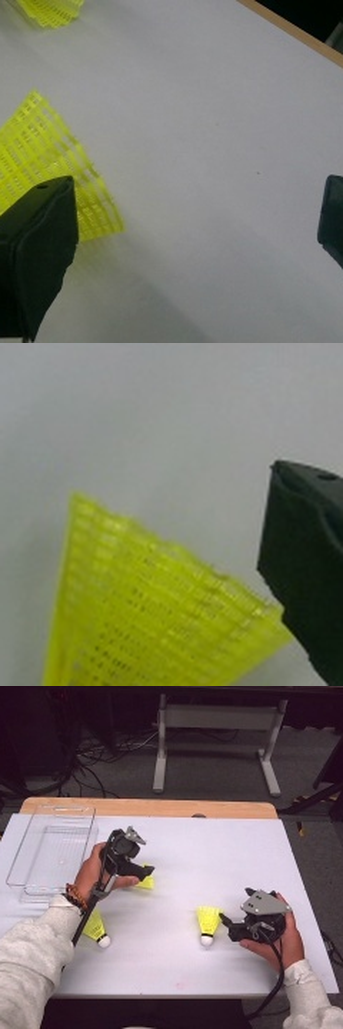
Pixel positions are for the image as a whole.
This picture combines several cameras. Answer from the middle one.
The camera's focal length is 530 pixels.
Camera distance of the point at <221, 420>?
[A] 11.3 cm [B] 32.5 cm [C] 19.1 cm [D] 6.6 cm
[C] 19.1 cm
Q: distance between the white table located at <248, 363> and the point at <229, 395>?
1.6 cm
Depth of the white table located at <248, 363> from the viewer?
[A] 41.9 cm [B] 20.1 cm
[B] 20.1 cm
